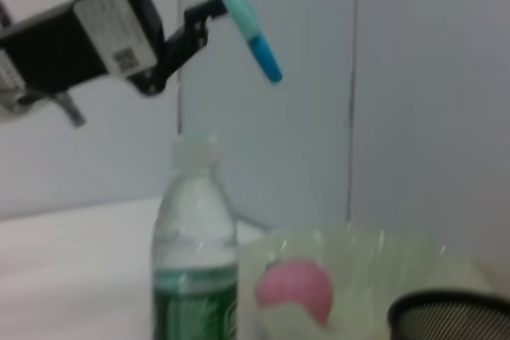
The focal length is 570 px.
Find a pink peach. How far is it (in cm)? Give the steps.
Location: (297, 288)
Edges: (262, 276), (332, 296)
Size in pixels = sqrt((332 - 262)^2 + (296 - 276)^2) = 73 px
Physical size ≈ 5.9 cm
Depth = focal length * physical size / size in pixels = 570 * 5.9 / 73 = 46.1 cm
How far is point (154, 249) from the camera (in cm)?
38.2
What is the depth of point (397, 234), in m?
0.557
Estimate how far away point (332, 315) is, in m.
0.511
